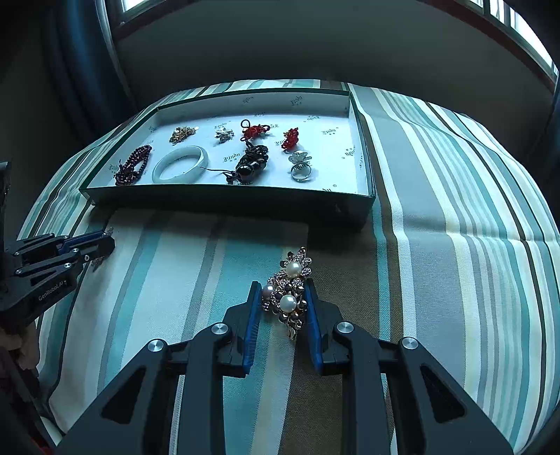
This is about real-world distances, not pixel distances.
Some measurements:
distance between point (263,235) and point (345,135) ... 16.2 centimetres
distance between point (141,107) and point (290,298) ... 112.9 centimetres
distance between point (158,224) and point (104,209) ... 11.3 centimetres
